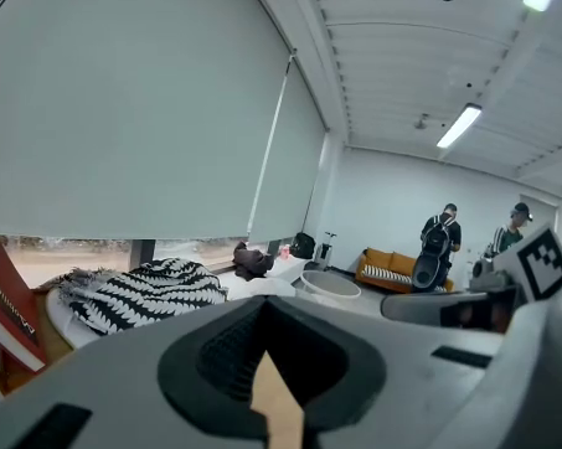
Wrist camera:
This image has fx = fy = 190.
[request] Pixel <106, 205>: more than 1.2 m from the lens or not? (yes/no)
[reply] no
